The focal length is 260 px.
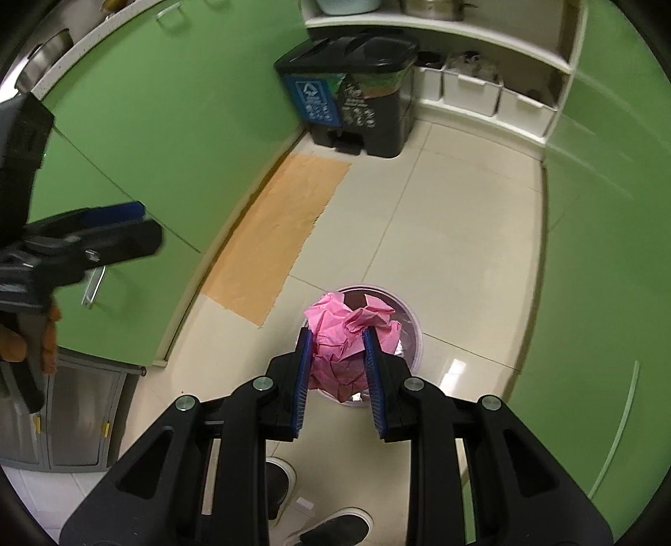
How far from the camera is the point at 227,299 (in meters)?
0.742

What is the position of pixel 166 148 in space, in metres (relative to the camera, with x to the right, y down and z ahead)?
(-0.409, -0.299, 0.470)

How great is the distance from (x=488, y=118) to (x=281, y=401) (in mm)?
1045

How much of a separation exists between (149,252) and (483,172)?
915mm

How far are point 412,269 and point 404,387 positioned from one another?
0.612 meters

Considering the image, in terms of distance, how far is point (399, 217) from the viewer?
2.364ft

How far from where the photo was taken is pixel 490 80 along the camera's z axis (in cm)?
60.6

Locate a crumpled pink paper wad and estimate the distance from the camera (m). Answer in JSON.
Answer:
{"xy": [348, 336], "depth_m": 0.121}

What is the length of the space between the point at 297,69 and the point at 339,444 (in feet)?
3.342

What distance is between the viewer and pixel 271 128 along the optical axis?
0.771 m

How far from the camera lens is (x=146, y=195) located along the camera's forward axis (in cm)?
47.9

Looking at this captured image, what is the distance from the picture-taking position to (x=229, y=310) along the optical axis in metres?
0.729

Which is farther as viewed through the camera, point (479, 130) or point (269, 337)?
point (479, 130)

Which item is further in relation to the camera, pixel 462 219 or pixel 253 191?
pixel 253 191

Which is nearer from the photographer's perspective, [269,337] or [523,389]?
[523,389]

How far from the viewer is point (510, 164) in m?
0.711

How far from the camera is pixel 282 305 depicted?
27.49 inches

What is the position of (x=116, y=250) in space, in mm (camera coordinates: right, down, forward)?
(-95, -9, 81)
